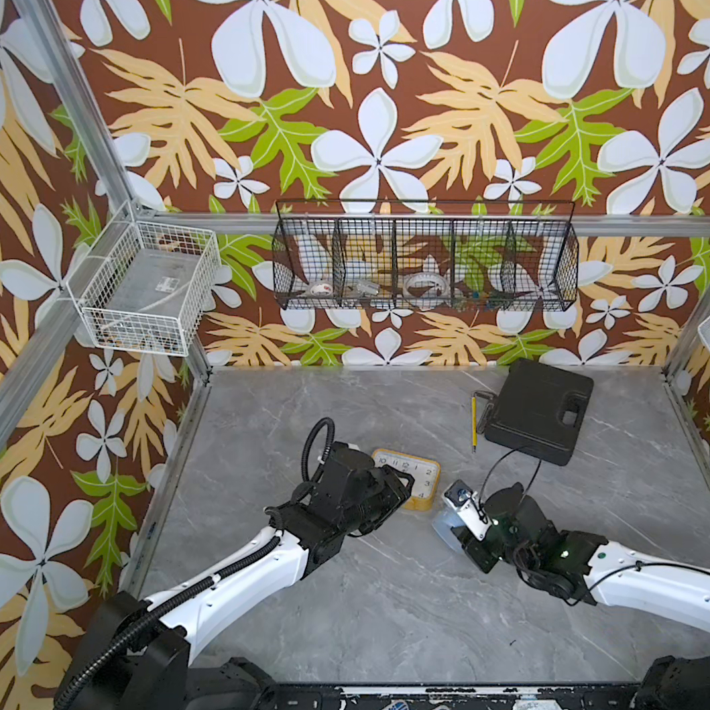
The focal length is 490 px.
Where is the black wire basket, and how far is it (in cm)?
(396, 254), 98.2 cm
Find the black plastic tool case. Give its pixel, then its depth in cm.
(538, 410), 106.9 cm
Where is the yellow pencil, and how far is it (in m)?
(475, 407), 1.152 m
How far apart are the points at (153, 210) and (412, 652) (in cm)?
94.1
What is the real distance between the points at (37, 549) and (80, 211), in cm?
53.9
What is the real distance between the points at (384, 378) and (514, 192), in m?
0.522
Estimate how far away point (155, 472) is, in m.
1.071
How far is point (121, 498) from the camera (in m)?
0.929
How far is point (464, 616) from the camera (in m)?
0.858
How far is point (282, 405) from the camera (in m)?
1.154
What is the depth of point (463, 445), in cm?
108.7
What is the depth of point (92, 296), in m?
0.786
